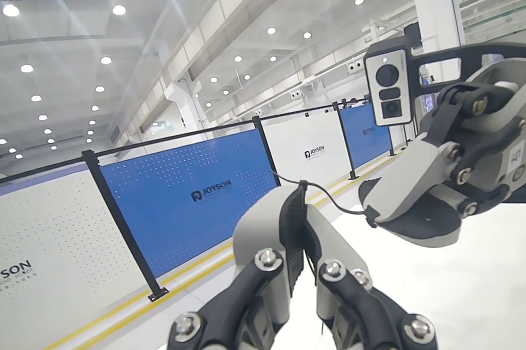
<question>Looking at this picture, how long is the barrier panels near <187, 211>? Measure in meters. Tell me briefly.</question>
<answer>At its longest, the barrier panels near <187, 211> measures roughly 1.44 m.</answer>
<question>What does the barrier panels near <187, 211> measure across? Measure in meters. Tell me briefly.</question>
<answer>From the image, the width of the barrier panels near <187, 211> is estimated at 0.94 m.</answer>
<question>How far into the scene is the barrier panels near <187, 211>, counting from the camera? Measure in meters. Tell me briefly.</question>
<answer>From the lens, the barrier panels near <187, 211> is about 2.10 m away.</answer>
